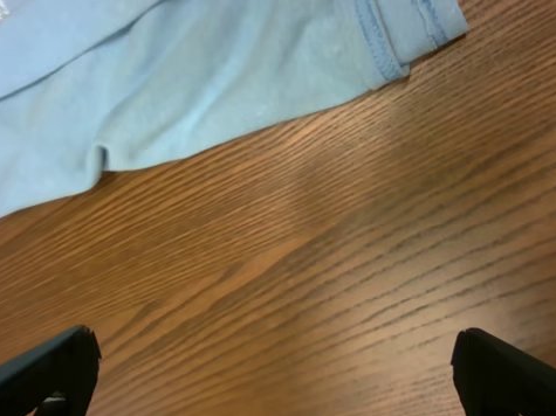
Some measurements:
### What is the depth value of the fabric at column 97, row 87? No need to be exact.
0.23 m, roughly.

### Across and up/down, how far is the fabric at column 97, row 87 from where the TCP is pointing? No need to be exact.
0.11 m left and 0.04 m up should do it.

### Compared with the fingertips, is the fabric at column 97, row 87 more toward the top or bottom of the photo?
The fabric at column 97, row 87 is nearer the top of the photo than the fingertips.

